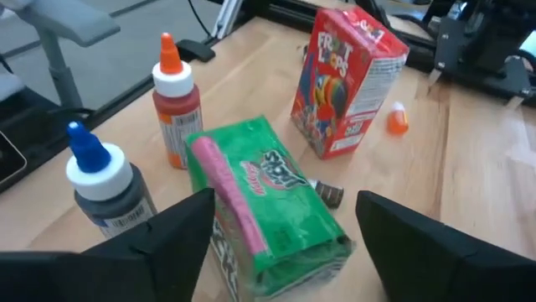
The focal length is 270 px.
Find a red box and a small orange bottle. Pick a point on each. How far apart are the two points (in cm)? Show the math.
Red box: pixel (356, 53), depth ≈ 20.0 cm
Small orange bottle: pixel (397, 117), depth ≈ 30.9 cm
Offset in the image plane ≈ 9.0 cm
Depth offset = 30.9 − 20.0 = 10.9 cm
Distance = √(offset in the image plane² + depth offset²) = √(9.0² + 10.9²) = 14.1 cm
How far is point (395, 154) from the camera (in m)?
0.291
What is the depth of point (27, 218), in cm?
20.8
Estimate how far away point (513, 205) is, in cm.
26.2
